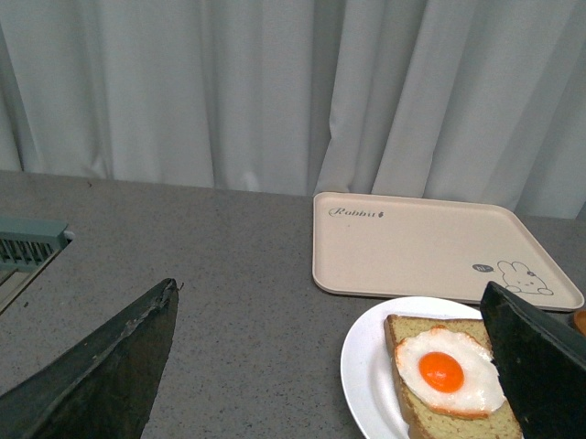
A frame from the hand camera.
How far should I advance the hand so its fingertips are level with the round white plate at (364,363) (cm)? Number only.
17.5
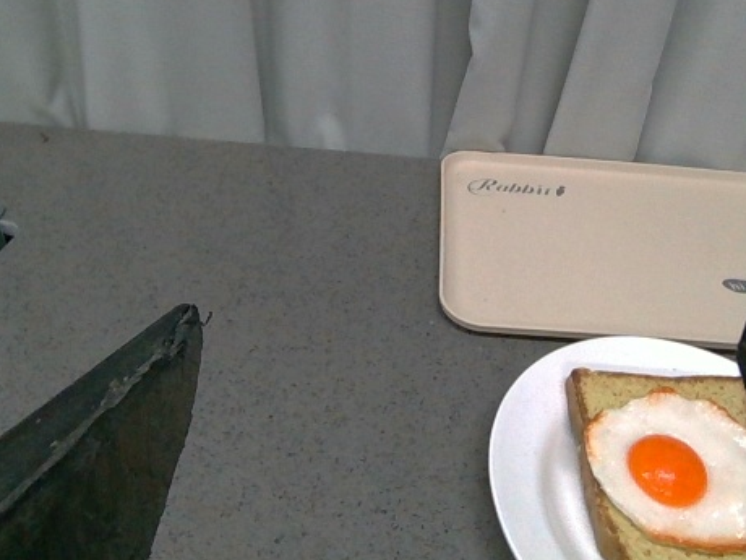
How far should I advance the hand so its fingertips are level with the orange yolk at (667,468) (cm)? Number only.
15.7
